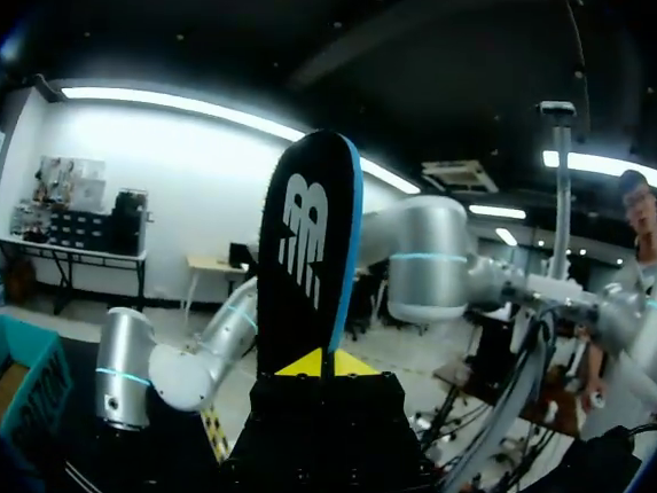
### Give me the depth of the spot at pixel 463,196. Give it in m.
~3.94 m.

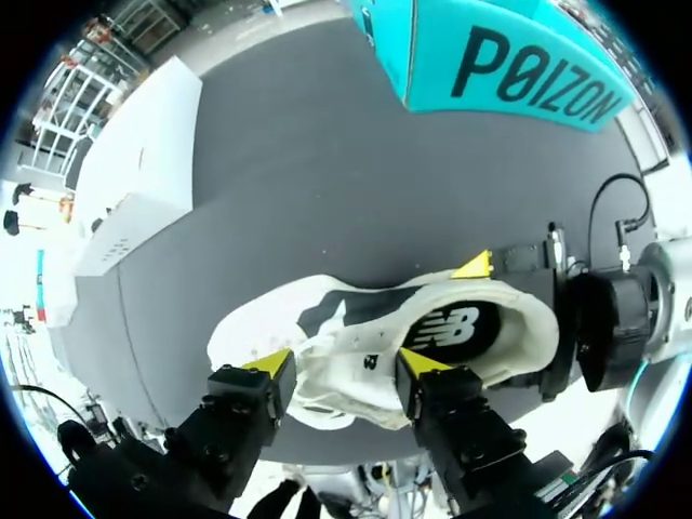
### Give me the depth of the spot at pixel 329,162. Give it in m.
~0.22 m.

